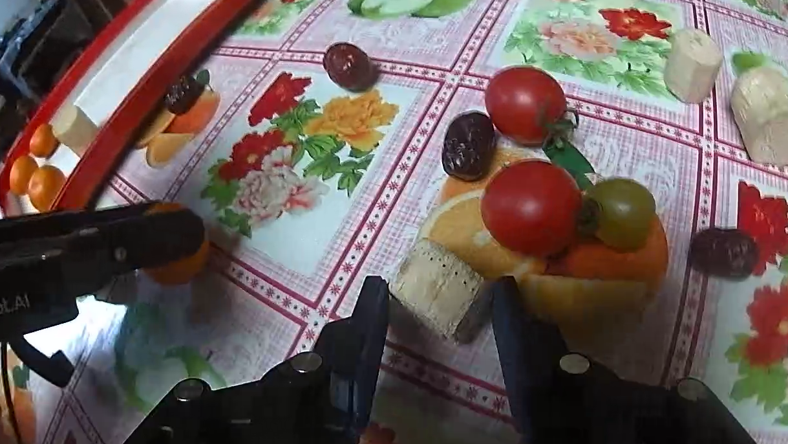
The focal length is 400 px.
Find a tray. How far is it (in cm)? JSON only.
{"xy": [181, 12], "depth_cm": 31.6}
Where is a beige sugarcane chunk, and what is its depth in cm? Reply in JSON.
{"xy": [774, 123], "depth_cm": 11.4}
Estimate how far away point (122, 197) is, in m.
0.193
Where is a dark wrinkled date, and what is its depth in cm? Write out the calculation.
Location: (468, 144)
Opposite edges: (459, 179), (479, 111)
Apparent size = sqrt((479 - 459)**2 + (179 - 111)**2) = 71 px
Actual size ~ 2.7 cm
Depth = focal length * actual size / apparent size = 400 * 2.7 / 71 = 15.2 cm
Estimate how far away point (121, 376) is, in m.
0.129
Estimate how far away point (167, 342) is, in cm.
13.6
